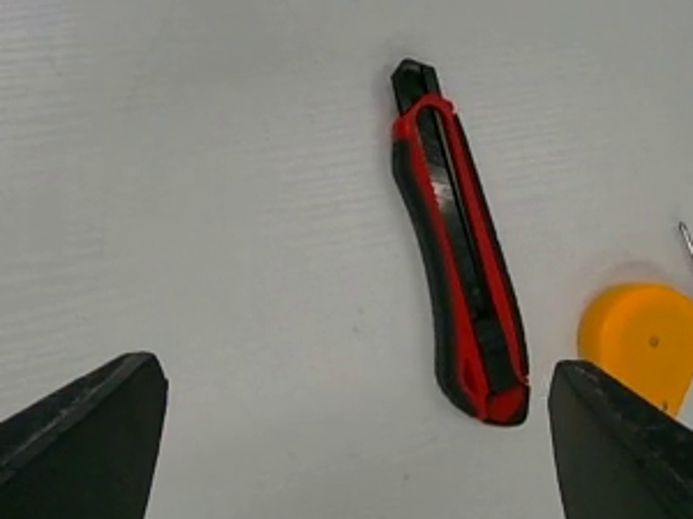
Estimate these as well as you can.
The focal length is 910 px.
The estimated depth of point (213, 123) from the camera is 35.8 centimetres.
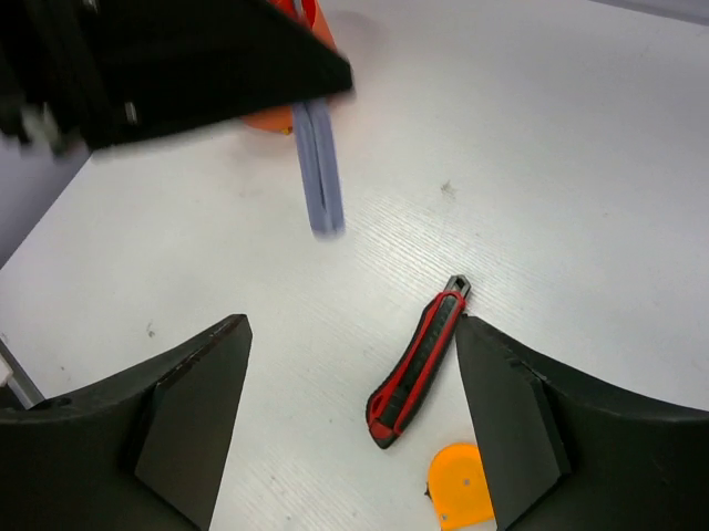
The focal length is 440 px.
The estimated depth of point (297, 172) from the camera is 49.4 centimetres.
